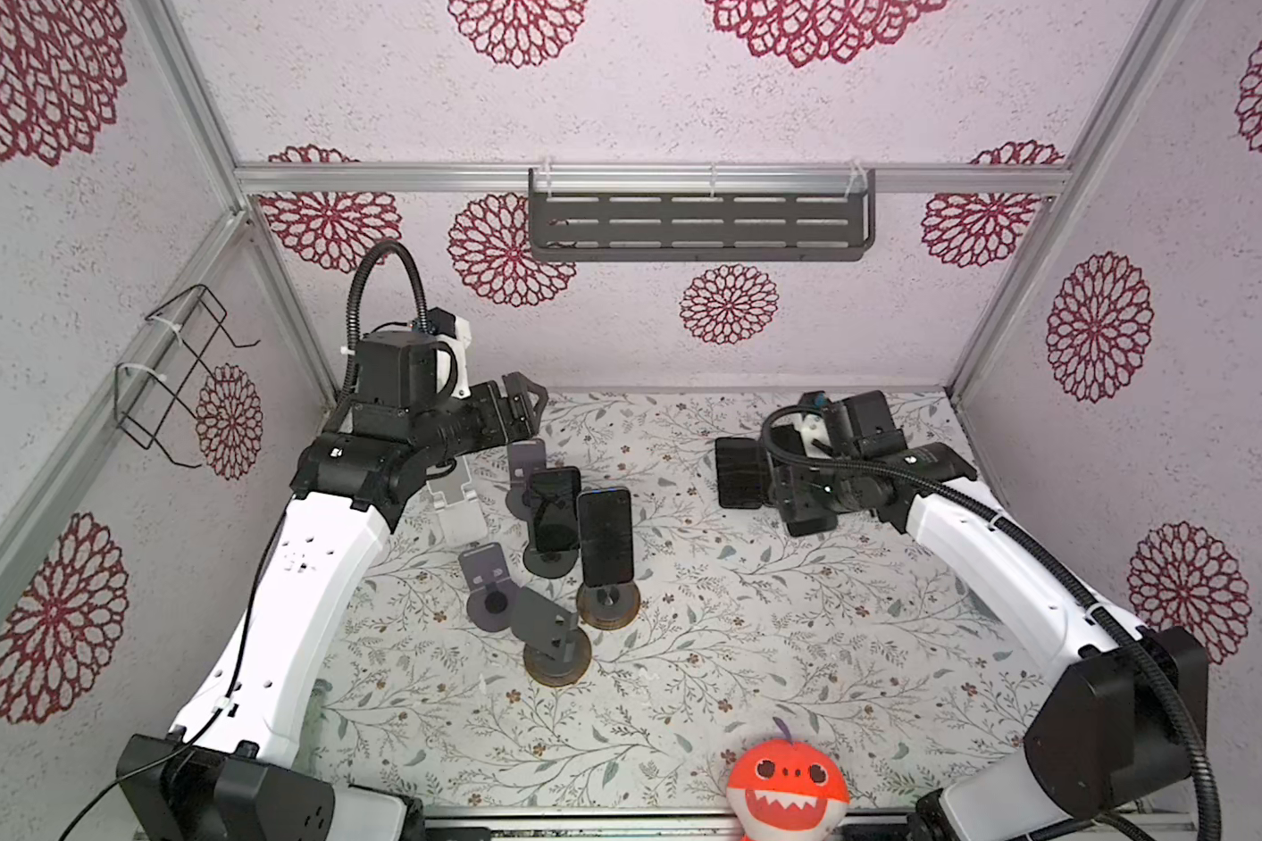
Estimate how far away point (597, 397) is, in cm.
123.2
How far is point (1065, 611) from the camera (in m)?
0.473
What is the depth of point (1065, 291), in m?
1.004
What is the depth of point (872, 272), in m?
1.102
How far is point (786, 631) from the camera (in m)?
0.943
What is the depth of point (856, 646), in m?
0.926
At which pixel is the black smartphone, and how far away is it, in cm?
(739, 482), 110.2 cm
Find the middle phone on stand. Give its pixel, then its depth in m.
(608, 514), 0.868 m
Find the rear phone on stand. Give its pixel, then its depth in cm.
(555, 495), 106.9 cm
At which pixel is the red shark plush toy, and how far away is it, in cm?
(783, 788), 73.2 cm
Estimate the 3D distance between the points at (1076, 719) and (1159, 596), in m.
0.543
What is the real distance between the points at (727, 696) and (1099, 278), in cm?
78.0
